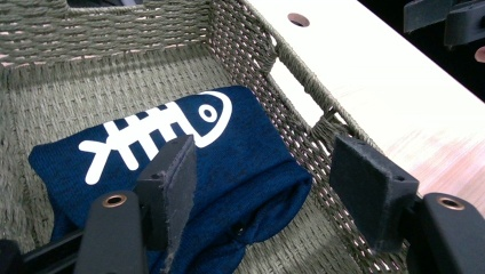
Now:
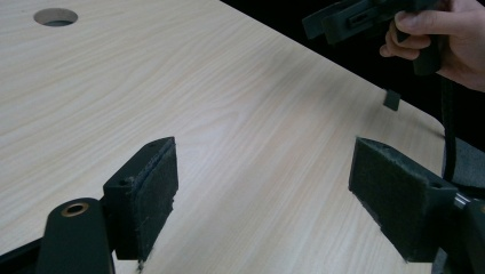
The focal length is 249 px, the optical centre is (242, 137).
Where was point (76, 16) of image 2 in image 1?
[307, 21]
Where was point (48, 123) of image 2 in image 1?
hidden
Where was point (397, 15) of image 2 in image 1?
out of view
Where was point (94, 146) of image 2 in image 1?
hidden
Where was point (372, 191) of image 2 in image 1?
on the gripper
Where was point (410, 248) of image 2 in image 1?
on the gripper
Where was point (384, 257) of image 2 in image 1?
out of view
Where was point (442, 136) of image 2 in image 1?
out of view
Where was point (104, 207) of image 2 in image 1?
on the gripper
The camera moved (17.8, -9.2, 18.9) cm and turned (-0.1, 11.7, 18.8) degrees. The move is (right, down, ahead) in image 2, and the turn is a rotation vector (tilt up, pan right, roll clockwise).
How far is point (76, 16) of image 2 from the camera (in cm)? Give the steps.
Same point in image 1: (307, 21)
Lens distortion: small
Without the rotation = (307, 21) rotated by (0.1, -11.7, -18.8) degrees = (216, 16)
Shift in x = 216 - 76 = 140 px
Pixels from centre = 216 - 242 = -26 px
Depth = (focal length * move right - pixels from centre * move ahead) / shift = (249 * 17.8 - (-26) * 18.9) / 140 = (4432.2 - (-491.4)) / 140 = 4923.6 / 140 = 35.2 cm
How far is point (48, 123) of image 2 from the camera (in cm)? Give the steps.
Same point in image 1: hidden, so can't triangulate
Estimated depth: about 23.1 cm
